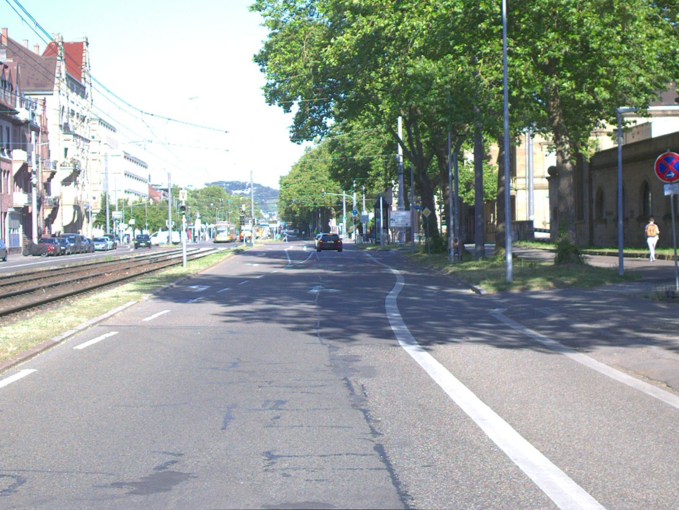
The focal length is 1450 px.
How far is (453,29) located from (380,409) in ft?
102

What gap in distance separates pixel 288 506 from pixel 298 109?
68.6m

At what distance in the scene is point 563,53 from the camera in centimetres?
4623

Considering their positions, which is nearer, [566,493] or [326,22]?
[566,493]

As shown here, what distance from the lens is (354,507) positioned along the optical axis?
26.8 feet

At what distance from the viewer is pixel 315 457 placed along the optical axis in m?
10.0

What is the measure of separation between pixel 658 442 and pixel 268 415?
3.25 m

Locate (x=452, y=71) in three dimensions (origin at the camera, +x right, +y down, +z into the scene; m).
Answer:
(3.23, -5.21, 41.73)

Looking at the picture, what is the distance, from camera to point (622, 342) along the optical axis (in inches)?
799

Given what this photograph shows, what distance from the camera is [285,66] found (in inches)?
2854

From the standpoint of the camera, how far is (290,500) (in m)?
8.38

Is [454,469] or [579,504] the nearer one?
[579,504]

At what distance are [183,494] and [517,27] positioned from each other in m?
32.3

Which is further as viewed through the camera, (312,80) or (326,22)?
(312,80)

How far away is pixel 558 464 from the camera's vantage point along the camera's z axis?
32.1ft

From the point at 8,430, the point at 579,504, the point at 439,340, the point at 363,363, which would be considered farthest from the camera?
the point at 439,340

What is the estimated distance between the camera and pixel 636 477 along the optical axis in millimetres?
9378

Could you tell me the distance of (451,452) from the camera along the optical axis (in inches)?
401

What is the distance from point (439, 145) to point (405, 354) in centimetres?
5412

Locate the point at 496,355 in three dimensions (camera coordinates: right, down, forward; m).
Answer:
(2.01, 1.28, 18.63)

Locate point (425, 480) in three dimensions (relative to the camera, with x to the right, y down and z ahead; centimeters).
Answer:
(53, 139, 906)

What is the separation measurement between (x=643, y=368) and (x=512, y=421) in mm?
5555

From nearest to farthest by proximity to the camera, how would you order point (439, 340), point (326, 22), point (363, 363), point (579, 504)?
point (579, 504)
point (363, 363)
point (439, 340)
point (326, 22)
